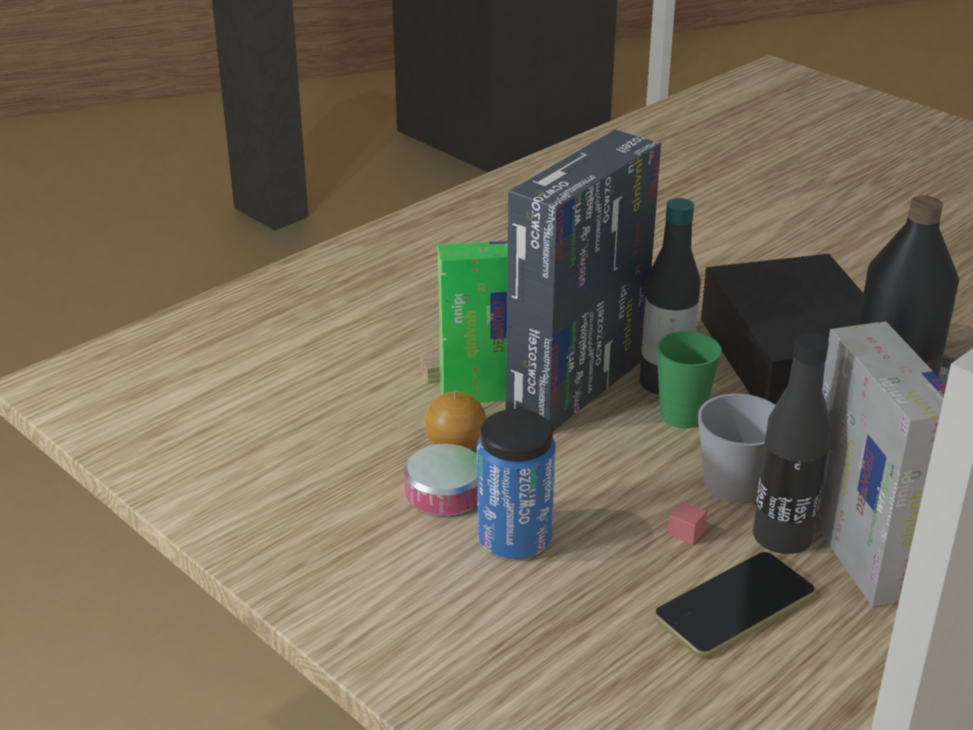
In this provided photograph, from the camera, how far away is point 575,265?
58.44 inches

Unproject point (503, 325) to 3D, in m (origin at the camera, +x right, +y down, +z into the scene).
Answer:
(0.019, -0.043, 1.567)

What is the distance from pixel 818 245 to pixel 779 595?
72.7cm

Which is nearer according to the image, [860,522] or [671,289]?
[860,522]

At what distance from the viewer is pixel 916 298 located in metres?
1.37

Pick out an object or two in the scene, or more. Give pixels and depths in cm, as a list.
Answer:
- can (442, 479): 144.6 cm
- jar (516, 483): 133.8 cm

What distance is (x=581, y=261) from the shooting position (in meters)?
1.49

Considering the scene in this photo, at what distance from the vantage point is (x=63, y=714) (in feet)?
7.05

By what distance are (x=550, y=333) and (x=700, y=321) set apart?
338 millimetres

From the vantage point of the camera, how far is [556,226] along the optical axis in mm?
1427

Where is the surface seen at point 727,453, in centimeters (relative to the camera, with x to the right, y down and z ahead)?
(24.3, 8.9, 142.7)

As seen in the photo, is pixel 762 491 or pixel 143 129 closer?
pixel 762 491

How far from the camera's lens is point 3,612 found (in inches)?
91.94

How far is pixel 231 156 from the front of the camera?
345.4 centimetres

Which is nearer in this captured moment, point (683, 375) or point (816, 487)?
point (816, 487)

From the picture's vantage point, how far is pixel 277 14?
125.54 inches

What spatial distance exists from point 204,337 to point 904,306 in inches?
32.82

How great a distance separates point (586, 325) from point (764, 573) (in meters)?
0.34
